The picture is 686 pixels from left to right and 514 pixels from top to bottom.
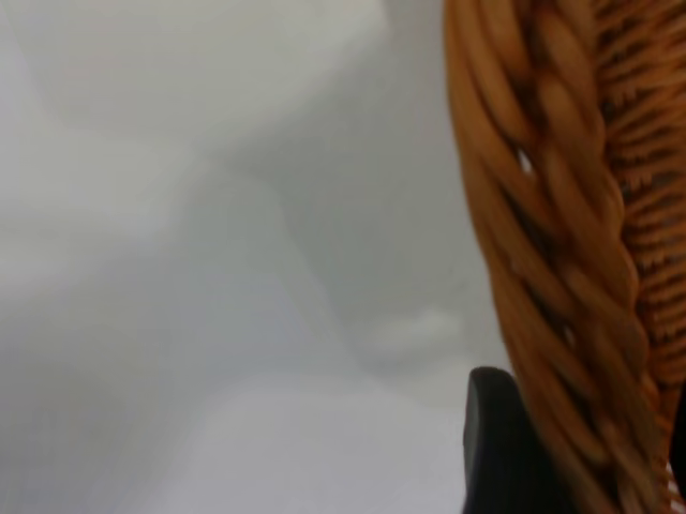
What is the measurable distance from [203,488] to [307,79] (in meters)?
0.14

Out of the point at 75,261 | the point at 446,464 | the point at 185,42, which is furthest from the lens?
the point at 446,464

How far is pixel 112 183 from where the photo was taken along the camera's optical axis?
0.569 feet

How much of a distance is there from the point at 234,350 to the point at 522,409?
0.347 ft

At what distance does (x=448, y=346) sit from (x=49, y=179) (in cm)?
11.8

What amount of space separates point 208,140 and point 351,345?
2.75 inches

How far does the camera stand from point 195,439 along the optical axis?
206 millimetres

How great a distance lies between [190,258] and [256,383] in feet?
0.14

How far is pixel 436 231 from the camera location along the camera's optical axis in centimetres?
17.6

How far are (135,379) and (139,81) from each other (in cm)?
8.8

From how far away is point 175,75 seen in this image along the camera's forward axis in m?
0.16

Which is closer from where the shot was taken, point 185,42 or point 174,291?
point 185,42

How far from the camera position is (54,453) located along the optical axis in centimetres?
21.0

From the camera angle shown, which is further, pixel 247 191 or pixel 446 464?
pixel 446 464

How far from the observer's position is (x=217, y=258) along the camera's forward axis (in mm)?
181

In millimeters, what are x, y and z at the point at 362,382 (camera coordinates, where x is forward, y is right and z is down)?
(196, 4, 35)

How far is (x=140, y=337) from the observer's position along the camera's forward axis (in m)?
0.19

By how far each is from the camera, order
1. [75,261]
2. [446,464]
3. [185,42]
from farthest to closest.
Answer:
1. [446,464]
2. [75,261]
3. [185,42]

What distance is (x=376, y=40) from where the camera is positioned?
0.514 feet

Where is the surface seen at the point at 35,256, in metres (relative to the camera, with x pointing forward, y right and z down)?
(0.183, -0.087, -0.002)

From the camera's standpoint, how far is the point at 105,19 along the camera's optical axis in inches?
6.19

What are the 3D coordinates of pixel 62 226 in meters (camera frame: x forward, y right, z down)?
(0.179, -0.078, -0.010)
